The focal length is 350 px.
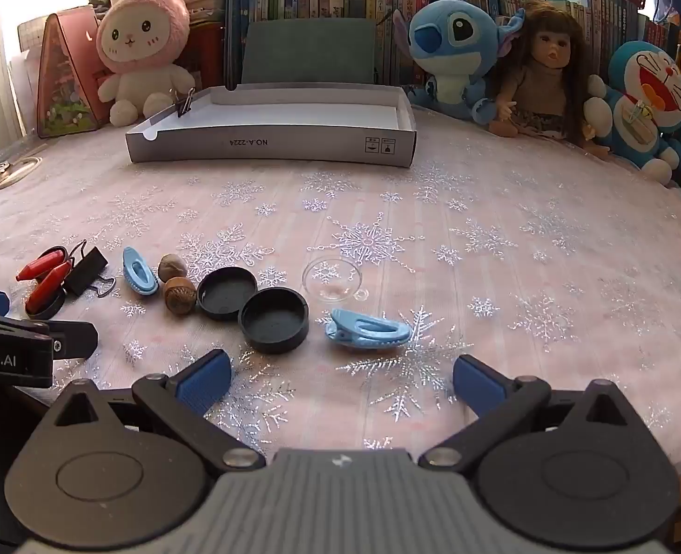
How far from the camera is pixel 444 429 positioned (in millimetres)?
131

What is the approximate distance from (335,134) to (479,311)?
196mm

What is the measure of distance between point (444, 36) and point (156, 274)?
43.7cm

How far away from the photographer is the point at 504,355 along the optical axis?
0.159m

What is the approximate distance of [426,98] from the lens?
0.464m

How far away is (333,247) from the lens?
0.216 metres

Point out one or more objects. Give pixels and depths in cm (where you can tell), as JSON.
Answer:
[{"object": "doll", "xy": [545, 71], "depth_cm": 38.0}, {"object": "clear lid", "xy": [332, 279]}, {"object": "small binder clip", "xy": [185, 102], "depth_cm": 39.7}, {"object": "black cap", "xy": [273, 321], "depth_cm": 16.6}]

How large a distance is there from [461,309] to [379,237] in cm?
7.3

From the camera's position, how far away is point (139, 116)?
1.497 ft

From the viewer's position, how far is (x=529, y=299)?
187 millimetres

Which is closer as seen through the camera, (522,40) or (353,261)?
(353,261)

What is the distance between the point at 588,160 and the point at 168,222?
515 millimetres

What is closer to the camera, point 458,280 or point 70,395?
point 70,395

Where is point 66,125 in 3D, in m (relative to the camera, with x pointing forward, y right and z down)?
(0.446, -0.509, -0.279)

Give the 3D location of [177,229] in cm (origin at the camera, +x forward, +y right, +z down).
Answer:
(22.8, -11.7, -3.4)

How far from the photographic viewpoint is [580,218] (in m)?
0.261

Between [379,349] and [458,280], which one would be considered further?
[458,280]

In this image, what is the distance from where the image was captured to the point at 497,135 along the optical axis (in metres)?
0.405
